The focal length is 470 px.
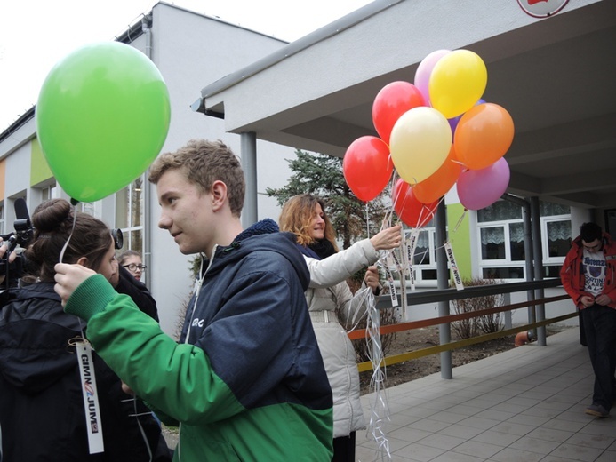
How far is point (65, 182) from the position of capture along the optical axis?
1.60m

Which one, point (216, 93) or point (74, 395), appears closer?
point (74, 395)

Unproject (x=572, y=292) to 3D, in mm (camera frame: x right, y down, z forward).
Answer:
(3047, 713, 5406)

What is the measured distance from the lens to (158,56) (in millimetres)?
10047

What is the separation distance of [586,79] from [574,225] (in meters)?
8.67

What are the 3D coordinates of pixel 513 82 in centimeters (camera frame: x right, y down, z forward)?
(198, -144, 452)

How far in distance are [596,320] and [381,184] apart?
3.46m

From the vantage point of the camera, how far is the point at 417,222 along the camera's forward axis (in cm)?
333

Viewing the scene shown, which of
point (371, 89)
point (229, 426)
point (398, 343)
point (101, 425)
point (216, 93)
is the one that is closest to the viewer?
point (229, 426)

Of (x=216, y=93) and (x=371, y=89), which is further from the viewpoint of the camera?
(x=216, y=93)

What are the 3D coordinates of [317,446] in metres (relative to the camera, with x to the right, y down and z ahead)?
(0.03, 0.56, 1.21)

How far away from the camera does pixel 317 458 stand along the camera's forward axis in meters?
1.19

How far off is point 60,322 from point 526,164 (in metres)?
7.90

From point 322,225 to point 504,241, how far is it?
1181 cm

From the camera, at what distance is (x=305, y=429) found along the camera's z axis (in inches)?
47.1

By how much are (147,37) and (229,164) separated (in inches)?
397

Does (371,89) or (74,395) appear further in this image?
(371,89)

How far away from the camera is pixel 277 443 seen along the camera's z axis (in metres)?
1.14

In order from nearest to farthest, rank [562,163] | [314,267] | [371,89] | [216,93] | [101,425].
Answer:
[101,425], [314,267], [371,89], [216,93], [562,163]

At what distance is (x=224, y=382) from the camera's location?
1056 mm

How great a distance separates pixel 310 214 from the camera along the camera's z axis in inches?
113

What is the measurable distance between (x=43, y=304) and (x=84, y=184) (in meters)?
0.43

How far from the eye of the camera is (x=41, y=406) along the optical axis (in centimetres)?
153
